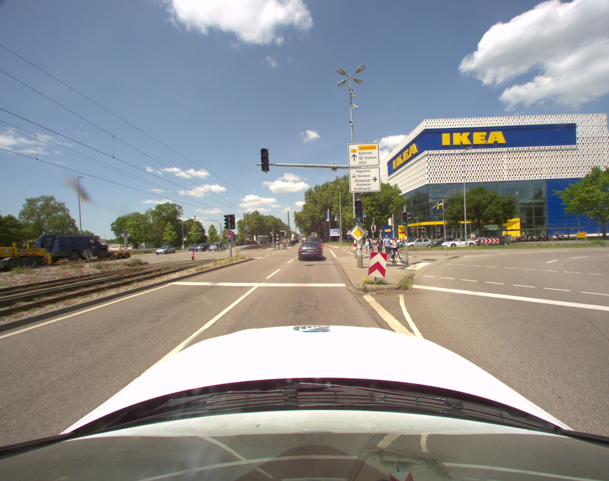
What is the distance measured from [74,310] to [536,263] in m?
21.4

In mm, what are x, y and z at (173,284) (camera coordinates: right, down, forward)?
(-4780, 1562, 8020)

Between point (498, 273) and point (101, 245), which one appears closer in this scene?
point (498, 273)

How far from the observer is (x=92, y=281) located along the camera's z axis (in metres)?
10.3

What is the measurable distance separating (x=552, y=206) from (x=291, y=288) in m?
85.6

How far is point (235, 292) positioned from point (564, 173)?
298 ft

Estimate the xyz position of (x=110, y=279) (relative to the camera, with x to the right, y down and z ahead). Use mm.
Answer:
(-9627, 1915, 11036)

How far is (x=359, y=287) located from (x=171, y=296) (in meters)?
5.44

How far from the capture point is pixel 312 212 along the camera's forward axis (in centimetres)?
7205

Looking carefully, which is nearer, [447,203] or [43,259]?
[43,259]

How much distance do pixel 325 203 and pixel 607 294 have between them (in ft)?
222

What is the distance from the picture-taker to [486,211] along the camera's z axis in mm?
41436

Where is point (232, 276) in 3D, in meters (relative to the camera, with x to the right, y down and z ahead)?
(-3.26, 1.58, 9.71)

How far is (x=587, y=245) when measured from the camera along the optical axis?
27.8m

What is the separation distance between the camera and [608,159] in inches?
2405

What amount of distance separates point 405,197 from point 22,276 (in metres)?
57.5

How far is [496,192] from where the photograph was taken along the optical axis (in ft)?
143

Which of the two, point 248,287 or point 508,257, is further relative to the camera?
point 508,257

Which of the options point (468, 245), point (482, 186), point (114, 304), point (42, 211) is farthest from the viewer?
point (42, 211)

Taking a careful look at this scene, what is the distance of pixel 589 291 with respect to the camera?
6.66 m

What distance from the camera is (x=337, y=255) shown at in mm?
21057

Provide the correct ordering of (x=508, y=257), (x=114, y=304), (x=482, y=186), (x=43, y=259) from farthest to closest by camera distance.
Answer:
1. (x=482, y=186)
2. (x=43, y=259)
3. (x=508, y=257)
4. (x=114, y=304)

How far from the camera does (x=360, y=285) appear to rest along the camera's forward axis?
7072 mm
